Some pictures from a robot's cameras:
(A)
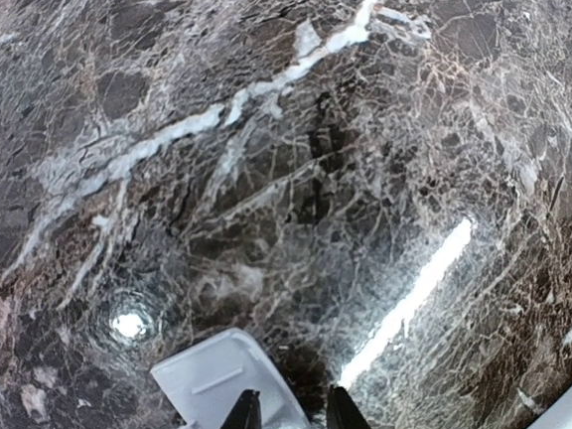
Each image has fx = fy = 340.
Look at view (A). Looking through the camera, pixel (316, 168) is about 0.10 meters away.
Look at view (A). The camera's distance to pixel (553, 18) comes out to 0.11 meters.
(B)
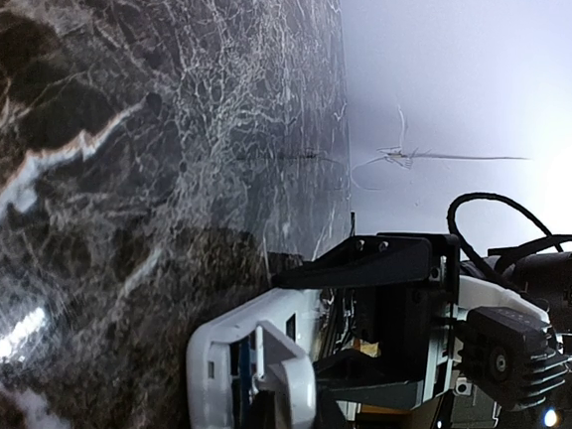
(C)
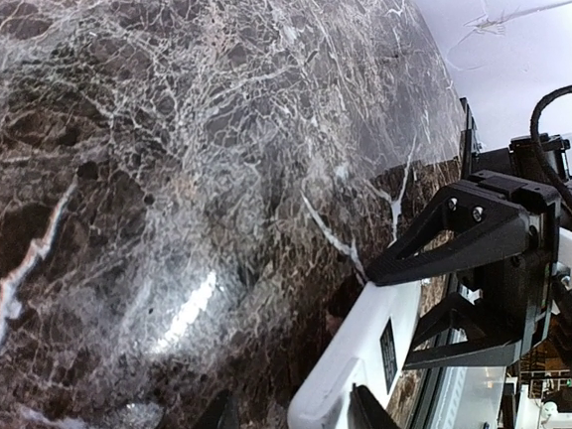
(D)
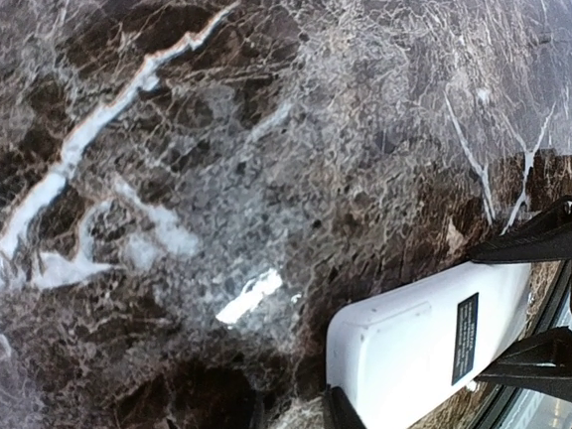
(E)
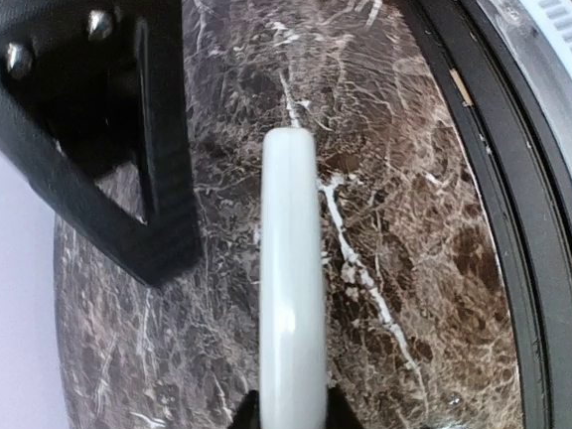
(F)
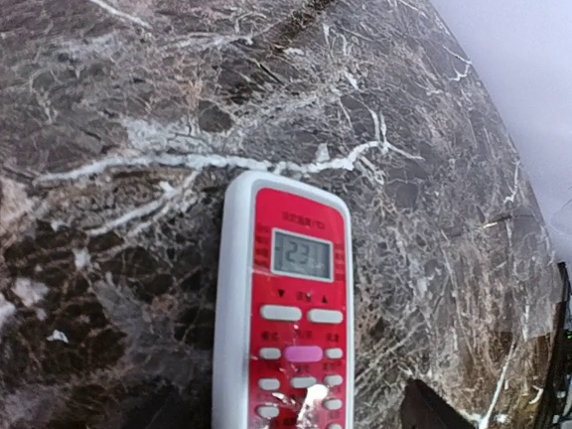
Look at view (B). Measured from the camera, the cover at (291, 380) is 0.07 meters away.
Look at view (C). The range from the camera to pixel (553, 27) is 0.40 meters.
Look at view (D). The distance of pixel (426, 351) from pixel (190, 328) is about 0.08 meters.
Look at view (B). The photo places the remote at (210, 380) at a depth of 0.09 meters.
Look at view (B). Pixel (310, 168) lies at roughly 0.26 meters from the camera.
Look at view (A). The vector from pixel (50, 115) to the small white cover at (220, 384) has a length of 0.10 meters.
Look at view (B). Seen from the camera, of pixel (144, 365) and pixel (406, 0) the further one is pixel (406, 0).
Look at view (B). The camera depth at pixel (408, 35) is 0.58 meters.
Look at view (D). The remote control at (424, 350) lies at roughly 0.10 meters from the camera.
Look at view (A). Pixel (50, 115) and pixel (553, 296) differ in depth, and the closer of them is pixel (50, 115).
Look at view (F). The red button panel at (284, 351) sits 0.10 meters from the camera.
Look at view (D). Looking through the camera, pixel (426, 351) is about 0.10 meters away.
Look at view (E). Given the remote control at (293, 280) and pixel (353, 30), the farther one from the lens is pixel (353, 30).
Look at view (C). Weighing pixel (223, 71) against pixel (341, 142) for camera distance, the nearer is pixel (223, 71).
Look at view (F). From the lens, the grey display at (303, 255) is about 0.12 meters away.
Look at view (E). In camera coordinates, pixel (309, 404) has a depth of 0.07 meters.
